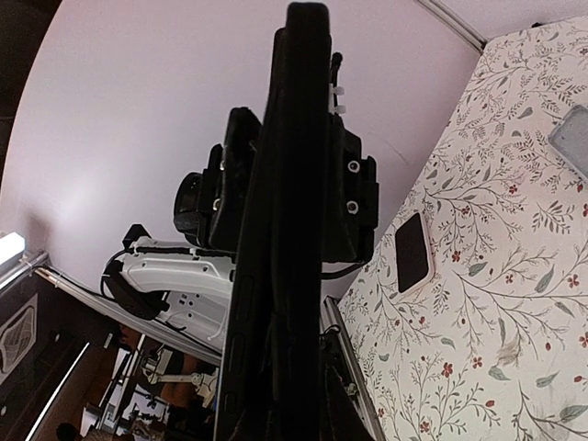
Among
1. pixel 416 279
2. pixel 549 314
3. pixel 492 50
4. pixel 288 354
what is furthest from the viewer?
pixel 492 50

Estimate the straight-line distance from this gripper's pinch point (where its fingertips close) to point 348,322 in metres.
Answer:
0.54

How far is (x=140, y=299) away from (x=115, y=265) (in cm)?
6.2

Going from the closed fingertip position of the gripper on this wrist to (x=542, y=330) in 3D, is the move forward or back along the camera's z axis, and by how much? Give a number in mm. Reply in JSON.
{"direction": "forward", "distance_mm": 137}

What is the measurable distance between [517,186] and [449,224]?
0.13 m

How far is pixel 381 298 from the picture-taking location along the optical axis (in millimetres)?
541

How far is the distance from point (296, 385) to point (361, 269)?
655 millimetres

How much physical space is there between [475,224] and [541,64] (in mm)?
296

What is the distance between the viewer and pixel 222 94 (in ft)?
1.95

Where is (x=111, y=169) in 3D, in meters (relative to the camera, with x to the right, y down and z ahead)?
(-0.411, -0.112, 0.614)

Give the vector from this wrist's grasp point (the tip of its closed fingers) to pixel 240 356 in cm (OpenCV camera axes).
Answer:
(-1.5, -1.8, -2.0)

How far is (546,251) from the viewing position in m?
0.27

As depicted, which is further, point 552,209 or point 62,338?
point 62,338

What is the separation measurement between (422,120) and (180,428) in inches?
157.37

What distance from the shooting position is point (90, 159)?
0.60 m

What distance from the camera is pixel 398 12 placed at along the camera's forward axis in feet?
1.87

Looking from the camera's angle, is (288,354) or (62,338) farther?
(62,338)

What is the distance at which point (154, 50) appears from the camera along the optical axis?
54.9cm

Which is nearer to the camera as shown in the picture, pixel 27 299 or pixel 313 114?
pixel 313 114

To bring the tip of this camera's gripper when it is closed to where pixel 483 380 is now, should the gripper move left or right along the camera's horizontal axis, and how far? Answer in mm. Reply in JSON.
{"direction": "right", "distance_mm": 203}

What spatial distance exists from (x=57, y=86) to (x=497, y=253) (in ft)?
2.96

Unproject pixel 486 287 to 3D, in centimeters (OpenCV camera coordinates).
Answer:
(23.5, 8.3, 33.2)

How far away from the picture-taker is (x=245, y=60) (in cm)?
57.9

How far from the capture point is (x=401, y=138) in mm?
656

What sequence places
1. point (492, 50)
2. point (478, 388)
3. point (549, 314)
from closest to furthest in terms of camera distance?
1. point (549, 314)
2. point (478, 388)
3. point (492, 50)

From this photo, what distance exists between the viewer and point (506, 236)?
33.3 centimetres

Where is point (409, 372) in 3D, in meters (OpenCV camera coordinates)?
(0.158, 0.212, 0.381)
